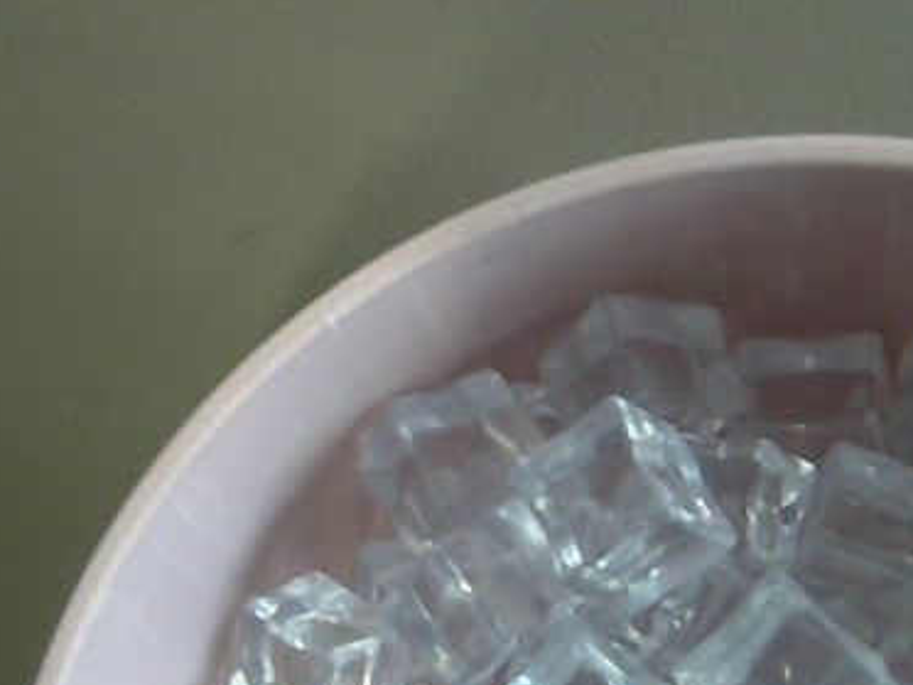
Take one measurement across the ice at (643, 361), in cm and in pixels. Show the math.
Actual size ≈ 3.1 cm
Edges: (544, 354), (734, 369)
Size in the image = sqrt((734 - 544)^2 + (369 - 354)^2) = 191 px
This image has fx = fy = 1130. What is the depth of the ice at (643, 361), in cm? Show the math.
Distance = focal length * actual size / size in the image = 1130 * 3.1 / 191 = 18.3 cm
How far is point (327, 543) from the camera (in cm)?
19.7
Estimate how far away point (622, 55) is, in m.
0.23
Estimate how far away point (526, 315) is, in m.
0.18
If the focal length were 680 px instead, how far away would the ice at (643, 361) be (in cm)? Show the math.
Distance = focal length * actual size / size in the image = 680 * 3.1 / 191 = 11.0 cm
